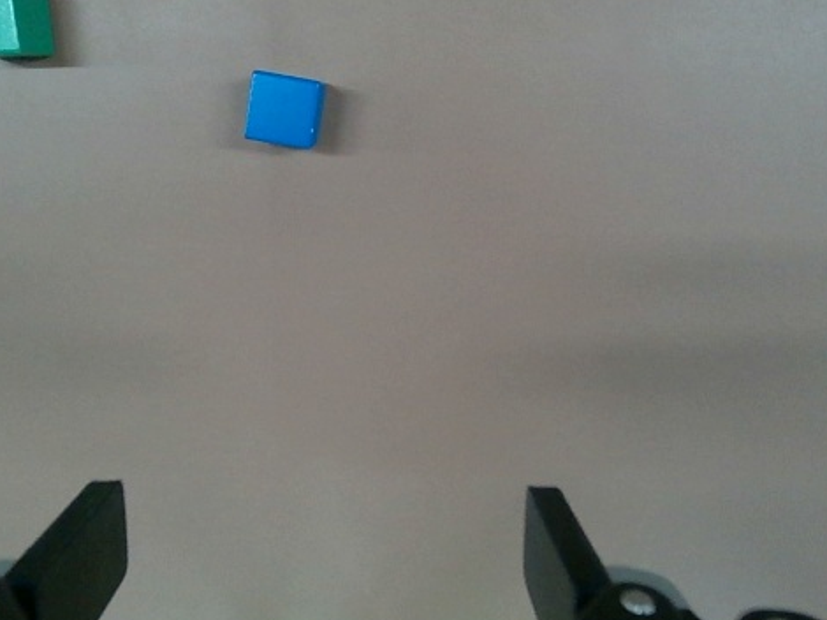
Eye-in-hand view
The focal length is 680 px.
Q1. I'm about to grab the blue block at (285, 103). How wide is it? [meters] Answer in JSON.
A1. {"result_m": 0.051}

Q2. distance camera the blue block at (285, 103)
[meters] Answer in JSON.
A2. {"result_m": 0.482}

